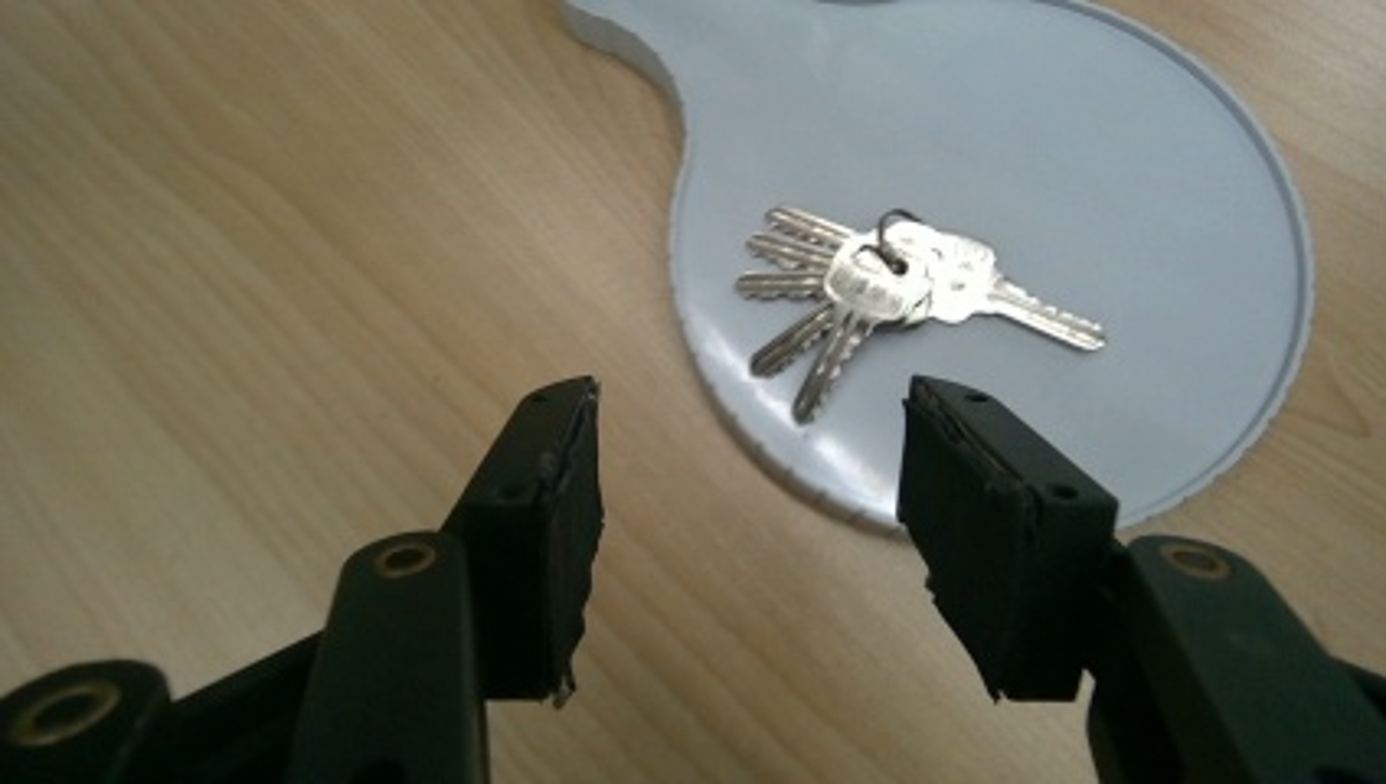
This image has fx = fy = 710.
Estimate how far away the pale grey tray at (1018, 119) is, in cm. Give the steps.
Physical size ≈ 16.8 cm
Opposite edges: (671, 262), (1312, 262)
Size in the image = 1312 - 671 = 641 px
Distance from the camera = focal length × physical size / size in the image = 710 × 16.8 / 641 = 18.6 cm
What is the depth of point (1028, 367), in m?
0.185
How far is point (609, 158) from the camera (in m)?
0.226
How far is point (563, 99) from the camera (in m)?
0.233
